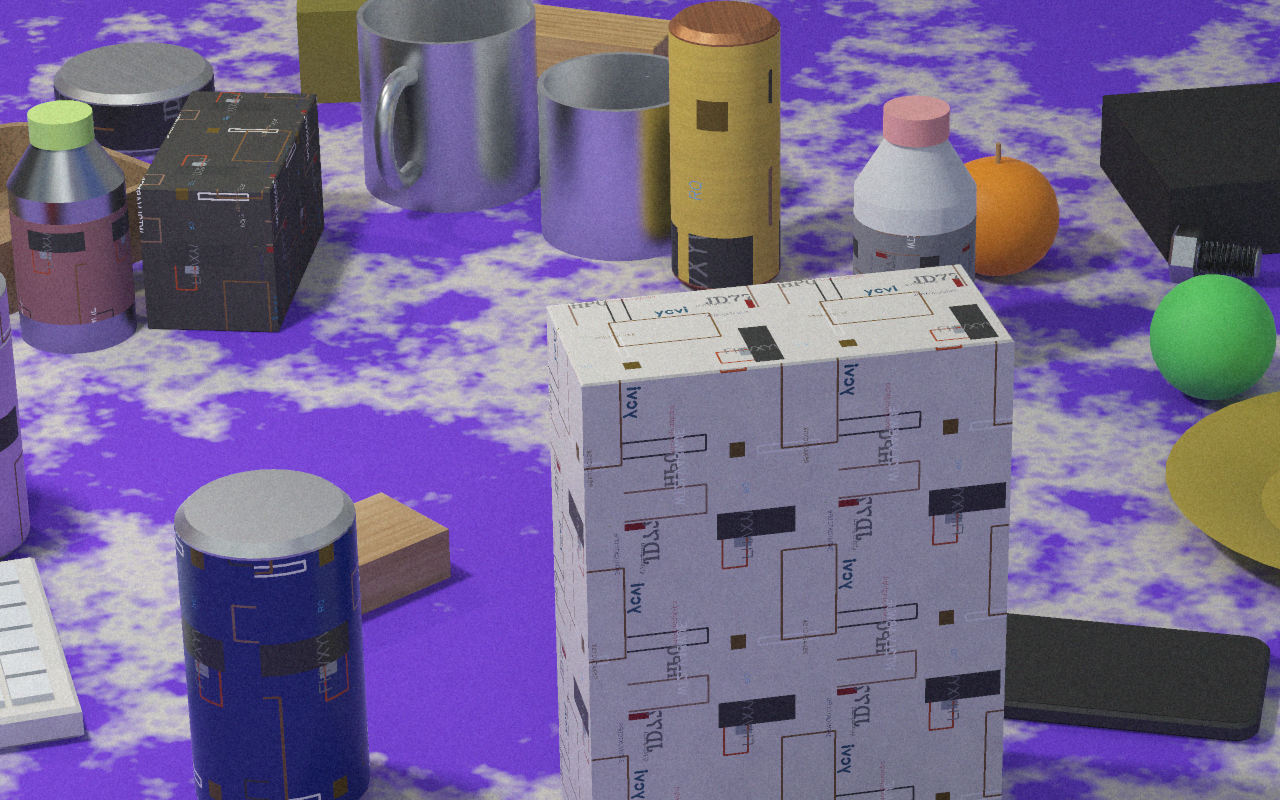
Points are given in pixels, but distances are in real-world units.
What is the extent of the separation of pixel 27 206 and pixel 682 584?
548 mm

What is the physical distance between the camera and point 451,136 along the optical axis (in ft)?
6.274

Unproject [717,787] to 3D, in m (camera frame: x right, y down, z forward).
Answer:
(0.028, 0.139, 1.365)

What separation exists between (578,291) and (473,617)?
0.322 m

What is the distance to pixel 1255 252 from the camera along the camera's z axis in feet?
5.990

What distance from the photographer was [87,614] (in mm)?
1562

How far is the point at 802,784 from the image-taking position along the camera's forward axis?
4.502 ft

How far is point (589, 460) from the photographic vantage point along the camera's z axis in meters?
1.297

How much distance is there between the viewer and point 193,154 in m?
1.814

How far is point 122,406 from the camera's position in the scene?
173.6 cm

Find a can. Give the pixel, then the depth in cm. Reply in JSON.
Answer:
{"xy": [134, 91], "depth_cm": 199.3}

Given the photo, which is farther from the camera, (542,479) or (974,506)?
(542,479)

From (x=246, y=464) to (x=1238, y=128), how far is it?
1.809ft

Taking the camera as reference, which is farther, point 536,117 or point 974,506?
point 536,117

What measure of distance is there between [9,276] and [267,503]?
47.7cm

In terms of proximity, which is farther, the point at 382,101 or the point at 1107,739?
the point at 382,101

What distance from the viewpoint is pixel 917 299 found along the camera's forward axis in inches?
52.83

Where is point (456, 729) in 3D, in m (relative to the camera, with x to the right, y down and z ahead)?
(-0.071, 0.128, 1.475)
